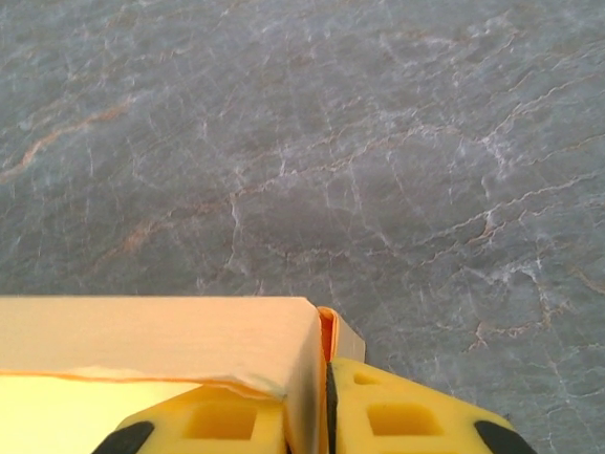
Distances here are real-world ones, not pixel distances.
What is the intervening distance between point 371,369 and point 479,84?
209 millimetres

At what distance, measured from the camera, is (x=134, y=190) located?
25.5 cm

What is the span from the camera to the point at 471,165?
8.59 inches

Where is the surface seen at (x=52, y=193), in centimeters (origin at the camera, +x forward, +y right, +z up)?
(26.7, -16.2, 2.2)

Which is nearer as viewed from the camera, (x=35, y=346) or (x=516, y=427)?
(x=35, y=346)

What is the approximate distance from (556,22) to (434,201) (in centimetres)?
14.1

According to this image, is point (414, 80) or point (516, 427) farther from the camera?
point (414, 80)

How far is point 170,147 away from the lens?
0.263 meters

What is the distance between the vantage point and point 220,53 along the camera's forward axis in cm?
28.4

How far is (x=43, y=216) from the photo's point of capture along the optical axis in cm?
26.2

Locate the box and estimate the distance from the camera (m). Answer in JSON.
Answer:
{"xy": [141, 337], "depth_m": 0.094}

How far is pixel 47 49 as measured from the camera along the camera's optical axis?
1.056 feet

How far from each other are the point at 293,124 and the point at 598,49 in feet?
0.595

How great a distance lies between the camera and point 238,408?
0.070 metres

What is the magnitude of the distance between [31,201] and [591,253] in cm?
32.5

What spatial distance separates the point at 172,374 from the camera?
0.080m

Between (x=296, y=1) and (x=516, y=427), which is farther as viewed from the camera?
(x=296, y=1)

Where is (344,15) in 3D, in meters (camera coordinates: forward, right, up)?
(0.275, 0.028, 0.144)
